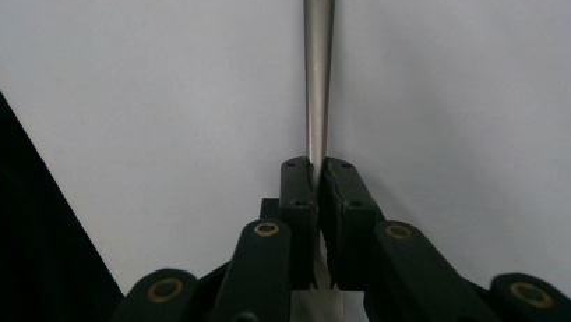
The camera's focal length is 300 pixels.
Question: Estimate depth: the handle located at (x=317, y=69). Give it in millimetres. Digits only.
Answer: 93

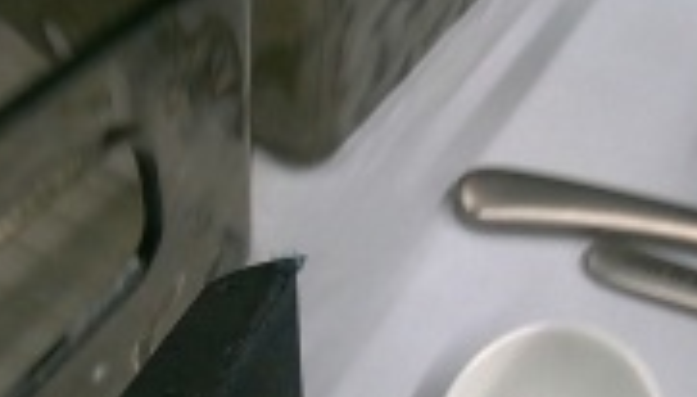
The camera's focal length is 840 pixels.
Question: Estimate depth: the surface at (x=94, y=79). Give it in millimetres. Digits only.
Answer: 111

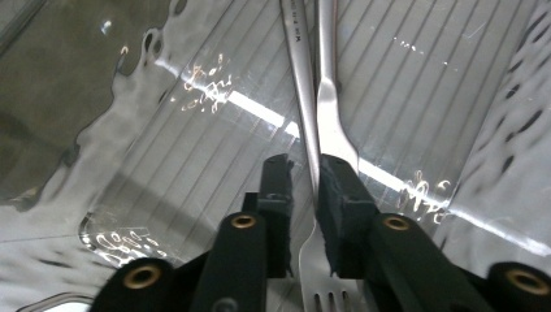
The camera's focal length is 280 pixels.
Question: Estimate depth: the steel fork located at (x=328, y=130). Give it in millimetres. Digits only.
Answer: 133

